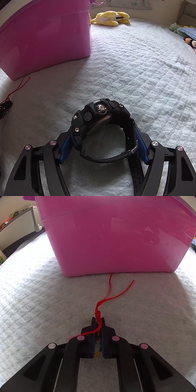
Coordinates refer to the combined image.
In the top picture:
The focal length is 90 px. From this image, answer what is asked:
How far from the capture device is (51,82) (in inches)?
7.08

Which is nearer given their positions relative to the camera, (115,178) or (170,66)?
(115,178)

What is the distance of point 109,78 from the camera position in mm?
165

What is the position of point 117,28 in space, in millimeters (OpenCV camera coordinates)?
(97, -367, 377)

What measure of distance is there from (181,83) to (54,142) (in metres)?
0.255

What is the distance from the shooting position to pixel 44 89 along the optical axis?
17.0 cm

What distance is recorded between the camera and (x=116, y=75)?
0.547 ft

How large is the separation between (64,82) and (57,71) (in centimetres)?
5.3

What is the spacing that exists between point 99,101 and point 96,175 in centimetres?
8.7

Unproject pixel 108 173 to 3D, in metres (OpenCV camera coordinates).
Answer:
(0.010, 0.087, 0.081)

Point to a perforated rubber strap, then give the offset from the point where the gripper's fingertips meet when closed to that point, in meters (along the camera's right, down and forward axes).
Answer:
[130,133], offset (0.026, -0.004, -0.033)

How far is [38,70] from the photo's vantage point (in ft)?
0.721

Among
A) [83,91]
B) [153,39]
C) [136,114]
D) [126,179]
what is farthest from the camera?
[153,39]

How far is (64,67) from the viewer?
0.672ft

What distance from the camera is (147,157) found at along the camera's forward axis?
0.057 m

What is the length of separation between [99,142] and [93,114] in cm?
4.3

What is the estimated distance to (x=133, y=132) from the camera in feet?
0.288

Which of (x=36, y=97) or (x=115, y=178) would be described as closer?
(x=115, y=178)
